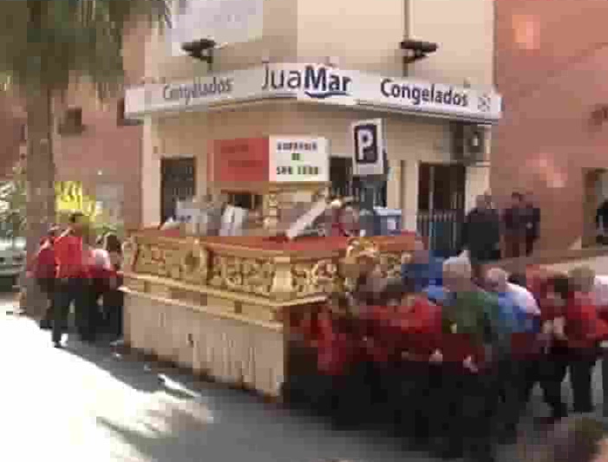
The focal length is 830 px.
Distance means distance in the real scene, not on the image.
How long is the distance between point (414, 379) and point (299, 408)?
851 millimetres

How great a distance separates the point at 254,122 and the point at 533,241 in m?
1.95

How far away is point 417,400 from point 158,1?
7.96ft

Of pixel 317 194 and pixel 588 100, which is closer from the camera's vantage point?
pixel 588 100

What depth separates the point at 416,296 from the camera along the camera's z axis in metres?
4.36

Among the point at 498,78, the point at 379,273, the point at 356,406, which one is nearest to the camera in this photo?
the point at 498,78

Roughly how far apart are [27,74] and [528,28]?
3349 mm

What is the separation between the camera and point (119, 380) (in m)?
4.70

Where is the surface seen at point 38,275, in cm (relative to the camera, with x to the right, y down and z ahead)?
(-250, 42, 781)

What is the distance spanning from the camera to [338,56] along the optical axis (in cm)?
305

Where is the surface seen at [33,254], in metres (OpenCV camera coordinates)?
(-2.93, 0.25, 8.98)

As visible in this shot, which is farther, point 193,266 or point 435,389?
point 193,266

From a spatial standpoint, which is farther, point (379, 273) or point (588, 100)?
point (379, 273)

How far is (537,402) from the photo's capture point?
13.3 ft

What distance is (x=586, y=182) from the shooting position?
3.14 metres

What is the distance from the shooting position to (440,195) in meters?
4.41

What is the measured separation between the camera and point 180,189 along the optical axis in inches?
186

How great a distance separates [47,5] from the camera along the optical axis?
216 centimetres

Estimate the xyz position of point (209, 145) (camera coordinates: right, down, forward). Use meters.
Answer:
(-0.42, -0.38, 3.69)

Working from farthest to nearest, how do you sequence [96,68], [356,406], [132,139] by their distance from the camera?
[132,139], [96,68], [356,406]

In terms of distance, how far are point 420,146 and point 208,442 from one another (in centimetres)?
282

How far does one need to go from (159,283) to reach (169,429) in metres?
3.85

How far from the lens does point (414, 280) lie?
4.89m
